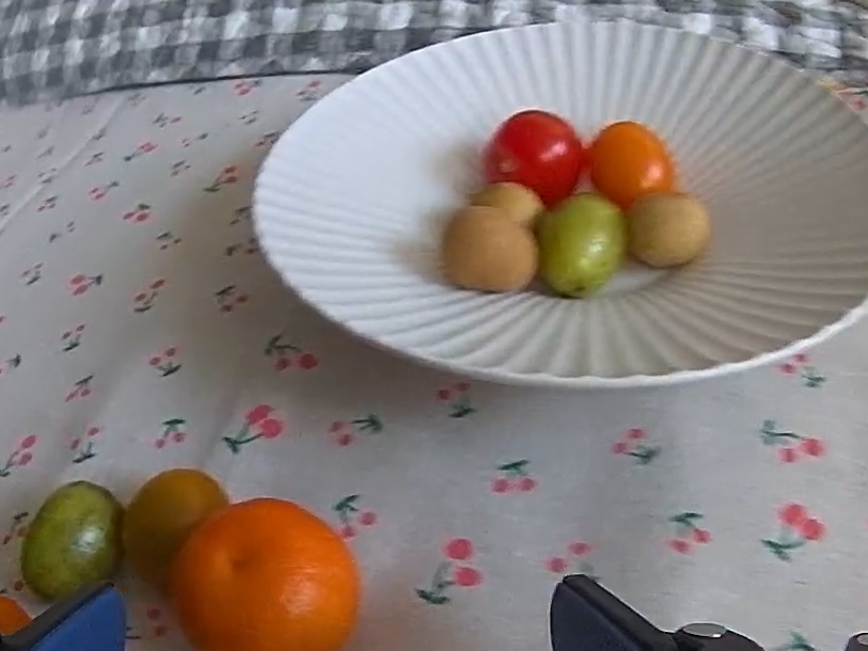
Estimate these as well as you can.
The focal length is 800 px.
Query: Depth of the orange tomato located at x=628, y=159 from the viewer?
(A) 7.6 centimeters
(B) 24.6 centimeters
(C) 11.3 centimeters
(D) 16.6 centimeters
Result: B
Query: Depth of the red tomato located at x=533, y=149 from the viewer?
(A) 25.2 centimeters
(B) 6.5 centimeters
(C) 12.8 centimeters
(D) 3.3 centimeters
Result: A
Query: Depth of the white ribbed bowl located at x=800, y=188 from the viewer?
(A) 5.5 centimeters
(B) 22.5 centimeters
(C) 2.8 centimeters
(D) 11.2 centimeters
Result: B
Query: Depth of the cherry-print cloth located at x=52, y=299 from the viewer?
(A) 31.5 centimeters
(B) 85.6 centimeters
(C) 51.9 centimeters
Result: A
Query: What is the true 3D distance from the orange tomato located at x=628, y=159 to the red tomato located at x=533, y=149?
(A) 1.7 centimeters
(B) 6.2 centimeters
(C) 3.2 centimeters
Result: C
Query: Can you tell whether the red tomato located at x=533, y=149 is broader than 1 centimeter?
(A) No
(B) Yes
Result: B
